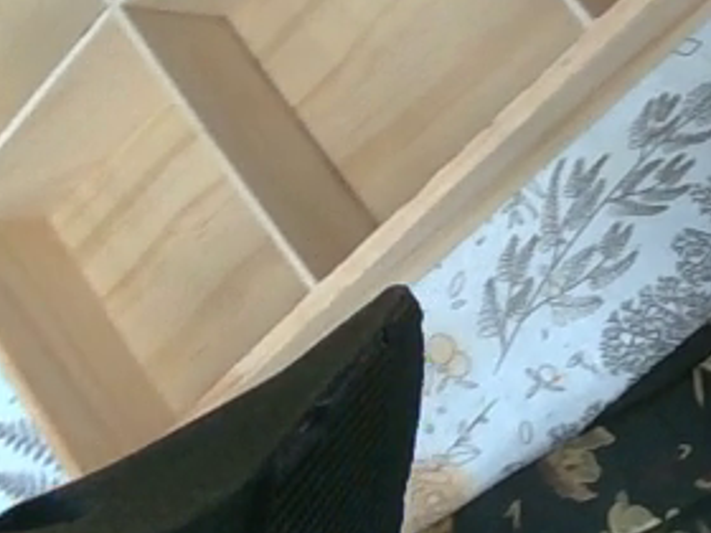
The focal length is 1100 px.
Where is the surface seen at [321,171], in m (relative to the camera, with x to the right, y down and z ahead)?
(-0.009, -0.030, 0.352)

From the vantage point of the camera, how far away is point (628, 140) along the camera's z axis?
30.8 centimetres

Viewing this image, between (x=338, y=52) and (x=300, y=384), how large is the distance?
25.6cm

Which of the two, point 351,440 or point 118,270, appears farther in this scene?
point 118,270

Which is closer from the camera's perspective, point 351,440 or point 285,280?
point 351,440

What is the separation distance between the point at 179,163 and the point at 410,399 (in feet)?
0.881

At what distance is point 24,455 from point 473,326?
203 mm

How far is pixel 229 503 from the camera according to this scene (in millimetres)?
80

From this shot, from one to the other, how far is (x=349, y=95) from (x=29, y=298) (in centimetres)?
13.4

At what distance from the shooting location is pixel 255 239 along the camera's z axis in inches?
14.98

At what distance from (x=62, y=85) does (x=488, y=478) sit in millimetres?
180

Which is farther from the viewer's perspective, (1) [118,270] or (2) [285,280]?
(1) [118,270]

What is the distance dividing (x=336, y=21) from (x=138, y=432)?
15.4 cm

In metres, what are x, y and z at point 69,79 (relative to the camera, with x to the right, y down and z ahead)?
(-0.086, -0.059, 0.360)

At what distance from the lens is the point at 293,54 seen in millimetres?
362

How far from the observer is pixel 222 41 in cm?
36.3

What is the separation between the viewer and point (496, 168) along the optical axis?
0.295m

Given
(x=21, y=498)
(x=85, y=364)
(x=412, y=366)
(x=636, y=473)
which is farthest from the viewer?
(x=21, y=498)

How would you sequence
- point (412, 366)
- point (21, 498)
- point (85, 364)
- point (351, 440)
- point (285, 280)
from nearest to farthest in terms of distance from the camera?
1. point (351, 440)
2. point (412, 366)
3. point (285, 280)
4. point (85, 364)
5. point (21, 498)

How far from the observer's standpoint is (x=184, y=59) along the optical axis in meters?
0.343

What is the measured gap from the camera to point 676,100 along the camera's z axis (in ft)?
0.978

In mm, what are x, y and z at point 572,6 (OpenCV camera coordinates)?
(53, -63, 260)

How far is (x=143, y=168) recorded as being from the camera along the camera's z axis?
402mm
